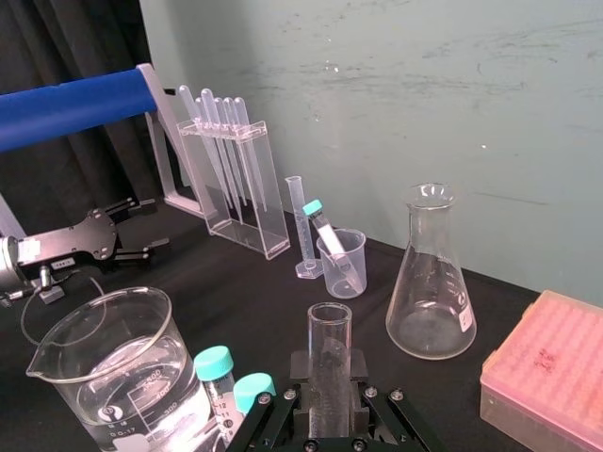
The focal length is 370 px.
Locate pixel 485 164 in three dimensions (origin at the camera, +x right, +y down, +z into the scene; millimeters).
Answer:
(314, -118, 642)

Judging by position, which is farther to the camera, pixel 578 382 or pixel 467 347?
pixel 467 347

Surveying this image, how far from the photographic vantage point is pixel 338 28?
73.8 cm

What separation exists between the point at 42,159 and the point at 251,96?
1.950 feet

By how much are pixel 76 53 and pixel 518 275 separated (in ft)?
3.36

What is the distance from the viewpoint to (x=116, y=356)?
29.5cm

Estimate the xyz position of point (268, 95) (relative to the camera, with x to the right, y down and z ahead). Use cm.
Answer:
(-9.9, -36.4, 98.7)

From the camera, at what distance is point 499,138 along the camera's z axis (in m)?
0.61

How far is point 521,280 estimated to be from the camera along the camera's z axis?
0.69 meters

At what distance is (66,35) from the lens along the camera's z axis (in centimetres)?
79.4

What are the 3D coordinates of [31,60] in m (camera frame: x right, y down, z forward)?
(-0.688, -0.432, 0.926)

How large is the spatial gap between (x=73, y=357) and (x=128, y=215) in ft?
0.76

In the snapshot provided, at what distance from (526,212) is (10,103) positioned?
801mm

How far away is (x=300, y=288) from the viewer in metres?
0.47

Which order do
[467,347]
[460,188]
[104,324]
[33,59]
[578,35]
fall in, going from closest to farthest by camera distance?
[104,324]
[467,347]
[578,35]
[460,188]
[33,59]

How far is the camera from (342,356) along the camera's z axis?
0.489 feet

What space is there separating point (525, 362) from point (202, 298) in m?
0.36

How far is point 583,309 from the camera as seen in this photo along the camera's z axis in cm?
29.7

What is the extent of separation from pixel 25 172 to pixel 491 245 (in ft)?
3.89

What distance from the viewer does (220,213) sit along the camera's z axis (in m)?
0.65

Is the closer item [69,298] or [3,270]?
[3,270]

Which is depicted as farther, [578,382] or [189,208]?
[189,208]

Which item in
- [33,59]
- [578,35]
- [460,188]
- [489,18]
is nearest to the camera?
[578,35]
